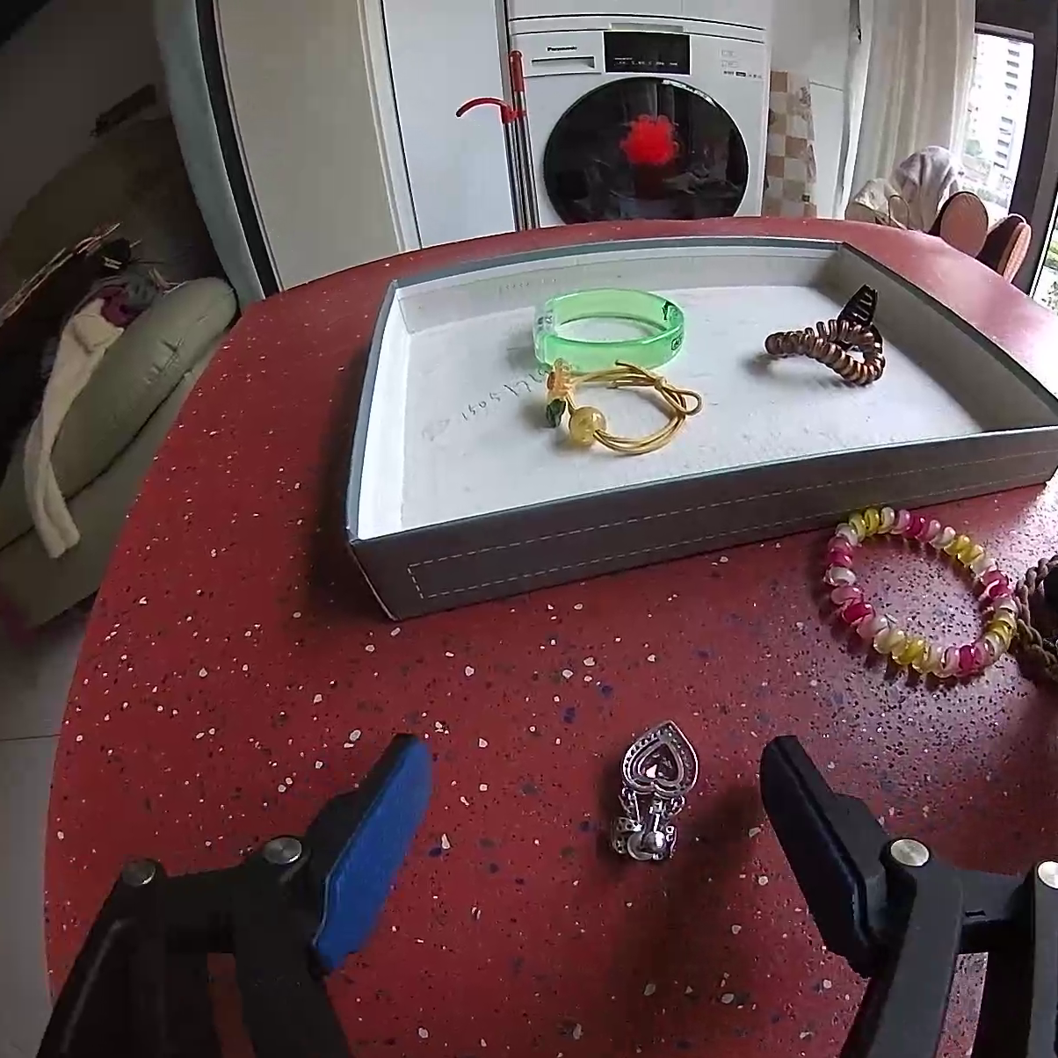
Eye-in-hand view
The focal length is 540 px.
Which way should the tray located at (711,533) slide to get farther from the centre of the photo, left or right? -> right
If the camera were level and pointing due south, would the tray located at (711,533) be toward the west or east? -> west
